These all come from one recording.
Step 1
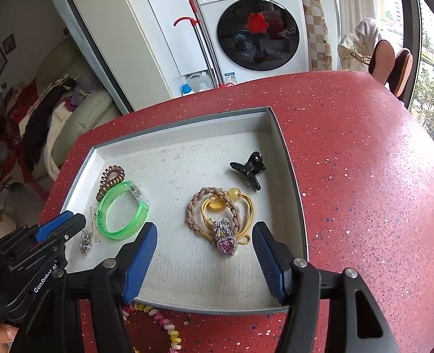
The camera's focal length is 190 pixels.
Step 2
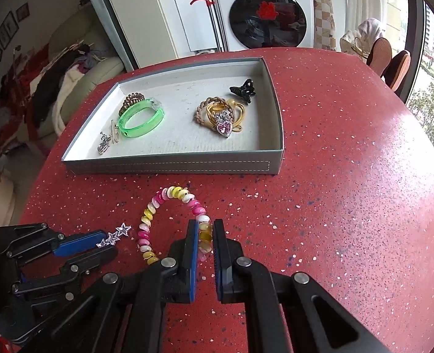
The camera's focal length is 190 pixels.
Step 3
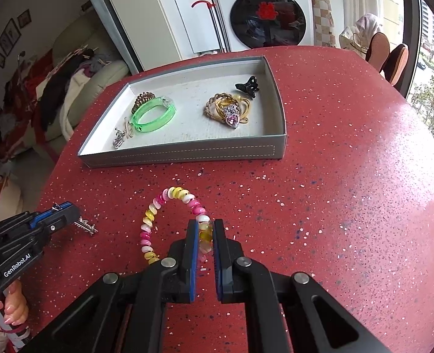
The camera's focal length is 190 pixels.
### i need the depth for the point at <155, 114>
The point at <155, 114> sits about 0.291 meters away.

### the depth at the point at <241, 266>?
About 0.077 meters from the camera.

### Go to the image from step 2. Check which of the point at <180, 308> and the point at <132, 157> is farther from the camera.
That's the point at <132, 157>.

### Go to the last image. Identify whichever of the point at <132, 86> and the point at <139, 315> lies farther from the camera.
The point at <132, 86> is further away.

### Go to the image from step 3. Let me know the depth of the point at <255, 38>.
Somewhere near 0.980 meters.

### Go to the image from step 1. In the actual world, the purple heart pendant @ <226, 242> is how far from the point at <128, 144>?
Approximately 0.213 meters.

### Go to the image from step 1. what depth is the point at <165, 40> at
Depth: 0.916 meters.

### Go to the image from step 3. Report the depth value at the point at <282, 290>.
0.066 meters, roughly.

